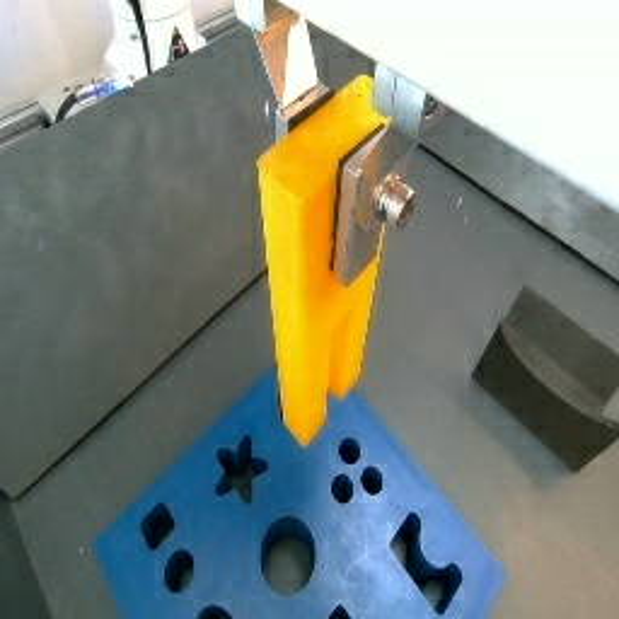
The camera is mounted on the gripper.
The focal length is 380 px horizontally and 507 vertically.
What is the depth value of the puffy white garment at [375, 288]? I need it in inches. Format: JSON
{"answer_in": null}

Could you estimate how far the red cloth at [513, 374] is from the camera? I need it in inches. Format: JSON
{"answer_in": null}

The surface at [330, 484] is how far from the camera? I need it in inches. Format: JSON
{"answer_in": 12.5}

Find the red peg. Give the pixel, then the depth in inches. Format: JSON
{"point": null, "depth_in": null}

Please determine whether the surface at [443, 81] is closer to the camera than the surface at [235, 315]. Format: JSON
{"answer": true}

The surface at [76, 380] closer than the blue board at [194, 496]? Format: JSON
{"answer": false}

